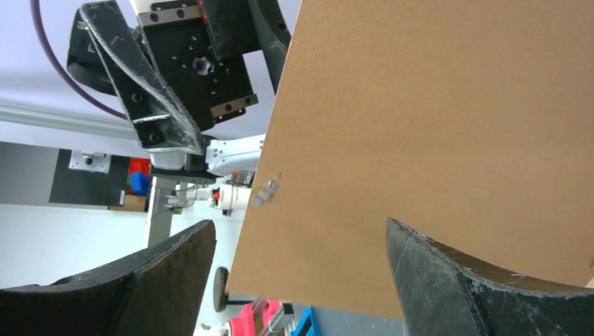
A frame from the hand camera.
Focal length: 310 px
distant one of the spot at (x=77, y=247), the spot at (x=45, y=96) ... spot at (x=77, y=247)
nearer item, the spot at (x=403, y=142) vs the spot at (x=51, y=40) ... spot at (x=403, y=142)
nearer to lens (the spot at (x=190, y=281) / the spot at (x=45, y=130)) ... spot at (x=190, y=281)
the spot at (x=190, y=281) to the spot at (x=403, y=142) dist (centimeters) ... 12.6
